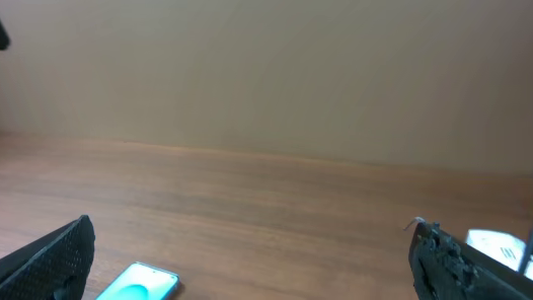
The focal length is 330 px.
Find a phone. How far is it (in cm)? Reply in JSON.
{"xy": [145, 283], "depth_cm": 35.4}
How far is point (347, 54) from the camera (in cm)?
57.5
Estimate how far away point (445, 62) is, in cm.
53.4
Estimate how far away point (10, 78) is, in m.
0.839
